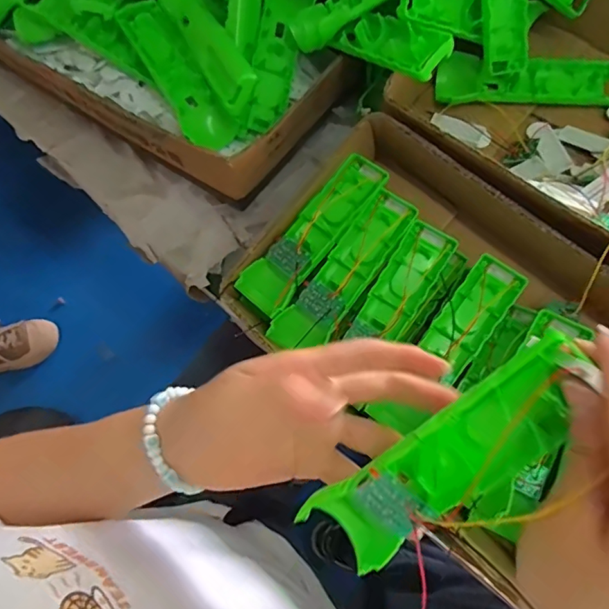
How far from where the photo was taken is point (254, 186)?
0.49 m

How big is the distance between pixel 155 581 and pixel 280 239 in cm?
27.4

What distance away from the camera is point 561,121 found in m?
0.47

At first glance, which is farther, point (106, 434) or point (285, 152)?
point (285, 152)

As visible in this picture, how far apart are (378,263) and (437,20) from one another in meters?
0.21

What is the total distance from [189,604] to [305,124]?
0.41 metres

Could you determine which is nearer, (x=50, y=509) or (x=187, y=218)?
(x=50, y=509)

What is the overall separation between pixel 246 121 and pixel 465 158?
20.9cm

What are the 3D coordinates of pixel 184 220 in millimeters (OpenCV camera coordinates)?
(-126, -88, 527)

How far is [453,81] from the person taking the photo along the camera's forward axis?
49.2 centimetres

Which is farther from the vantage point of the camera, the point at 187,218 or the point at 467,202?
the point at 187,218

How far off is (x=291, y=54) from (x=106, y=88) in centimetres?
19.0

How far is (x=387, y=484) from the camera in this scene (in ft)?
0.78

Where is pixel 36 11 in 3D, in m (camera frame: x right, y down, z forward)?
(-0.276, -0.302, 0.523)

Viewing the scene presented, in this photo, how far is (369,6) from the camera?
44.6 cm

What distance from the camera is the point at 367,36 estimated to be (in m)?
0.46

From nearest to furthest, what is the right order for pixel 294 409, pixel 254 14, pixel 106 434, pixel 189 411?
pixel 294 409 → pixel 189 411 → pixel 106 434 → pixel 254 14

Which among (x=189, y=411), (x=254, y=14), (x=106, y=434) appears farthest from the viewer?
(x=254, y=14)

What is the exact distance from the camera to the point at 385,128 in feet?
1.42

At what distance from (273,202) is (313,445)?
0.30m

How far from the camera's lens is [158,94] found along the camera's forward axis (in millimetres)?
495

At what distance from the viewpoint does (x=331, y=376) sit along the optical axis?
10.50 inches

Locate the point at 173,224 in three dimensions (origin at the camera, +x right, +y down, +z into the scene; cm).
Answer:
(-13.8, -8.4, 53.1)
